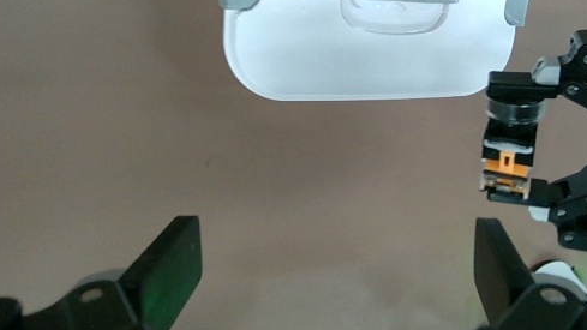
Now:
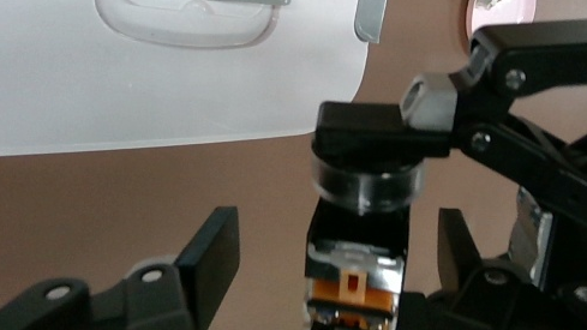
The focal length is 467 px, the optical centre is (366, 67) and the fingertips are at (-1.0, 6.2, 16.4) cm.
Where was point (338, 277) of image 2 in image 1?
[499, 157]
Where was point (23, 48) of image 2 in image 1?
[303, 38]
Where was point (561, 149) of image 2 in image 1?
out of view
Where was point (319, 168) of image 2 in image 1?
[489, 103]
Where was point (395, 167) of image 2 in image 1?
[528, 102]
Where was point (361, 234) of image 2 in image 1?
[511, 135]
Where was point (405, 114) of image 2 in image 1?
[533, 77]
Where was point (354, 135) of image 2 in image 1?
[507, 86]
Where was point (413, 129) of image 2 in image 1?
[537, 83]
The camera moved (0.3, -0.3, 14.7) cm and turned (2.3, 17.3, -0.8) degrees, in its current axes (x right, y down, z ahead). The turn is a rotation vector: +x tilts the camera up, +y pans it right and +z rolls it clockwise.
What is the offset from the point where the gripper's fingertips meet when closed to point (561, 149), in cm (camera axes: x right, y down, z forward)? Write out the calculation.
Same point in image 1: out of view, so can't triangulate
Depth by eye ≈ 16.9 cm
Right of the camera = (x - centre x) · depth / focal length = (561 - 366) · 16.9 / 467 = 7.1 cm
Down from the camera = (y - centre y) · depth / focal length = (149 - 67) · 16.9 / 467 = 3.0 cm
From the fingertips = (right, down, depth) - fingertips = (7.1, 3.0, 16.9) - (-1.0, 6.2, 16.4) = (8.1, -3.2, 0.5) cm
Between the fingers? no
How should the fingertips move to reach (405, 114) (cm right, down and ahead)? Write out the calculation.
Same point in image 1: (533, 77)
Lens distortion: small, but there's too little parallax to triangulate reliably
Depth by eye ≈ 15.9 cm
Right of the camera = (x - centre x) · depth / focal length = (405 - 366) · 15.9 / 467 = 1.3 cm
Down from the camera = (y - centre y) · depth / focal length = (114 - 67) · 15.9 / 467 = 1.6 cm
From the fingertips = (right, down, depth) - fingertips = (1.3, 1.6, 15.9) - (-1.0, 6.2, 16.4) = (2.3, -4.6, -0.5) cm
Between the fingers? no
